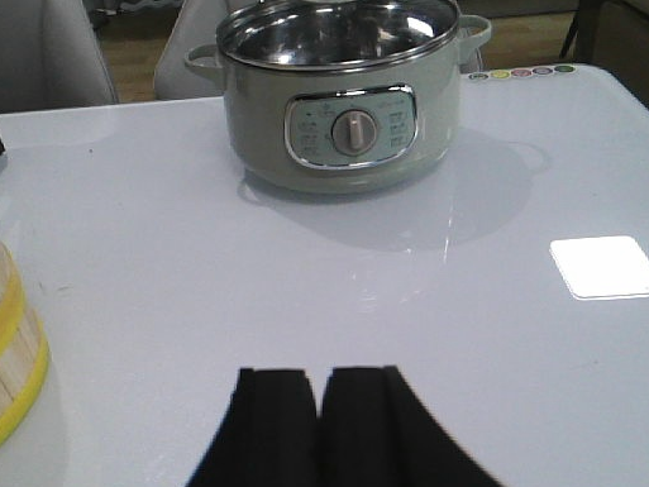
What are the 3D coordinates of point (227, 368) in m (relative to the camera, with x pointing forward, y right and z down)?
(0.451, -0.071, 0.091)

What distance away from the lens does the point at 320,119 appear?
1.790ft

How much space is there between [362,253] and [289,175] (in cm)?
11.0

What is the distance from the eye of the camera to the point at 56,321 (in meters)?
0.506

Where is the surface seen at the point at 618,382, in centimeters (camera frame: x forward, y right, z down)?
(41.8, 19.4, 9.2)

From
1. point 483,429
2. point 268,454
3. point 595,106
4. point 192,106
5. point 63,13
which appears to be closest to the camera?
point 268,454

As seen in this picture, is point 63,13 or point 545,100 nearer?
point 545,100

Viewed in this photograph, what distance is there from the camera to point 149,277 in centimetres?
54.5

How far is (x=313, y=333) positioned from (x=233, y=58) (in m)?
0.266

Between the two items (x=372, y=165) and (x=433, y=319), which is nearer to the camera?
(x=433, y=319)

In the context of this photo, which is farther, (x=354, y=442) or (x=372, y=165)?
(x=372, y=165)

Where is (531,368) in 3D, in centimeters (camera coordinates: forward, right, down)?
(42.9, 14.1, 8.5)

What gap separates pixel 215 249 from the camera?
1.871ft

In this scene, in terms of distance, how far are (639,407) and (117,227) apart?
1.549ft

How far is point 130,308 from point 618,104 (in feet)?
1.965

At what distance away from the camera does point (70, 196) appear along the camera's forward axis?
0.667 m

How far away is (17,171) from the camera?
719 mm

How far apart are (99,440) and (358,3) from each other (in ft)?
1.453

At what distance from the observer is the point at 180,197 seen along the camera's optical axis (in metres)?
0.649

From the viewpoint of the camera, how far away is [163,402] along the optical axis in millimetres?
431

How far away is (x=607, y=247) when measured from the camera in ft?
1.757

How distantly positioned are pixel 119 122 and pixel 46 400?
0.456 m

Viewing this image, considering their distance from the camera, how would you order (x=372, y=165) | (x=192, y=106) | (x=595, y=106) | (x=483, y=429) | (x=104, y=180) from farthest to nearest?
(x=192, y=106) → (x=595, y=106) → (x=104, y=180) → (x=372, y=165) → (x=483, y=429)
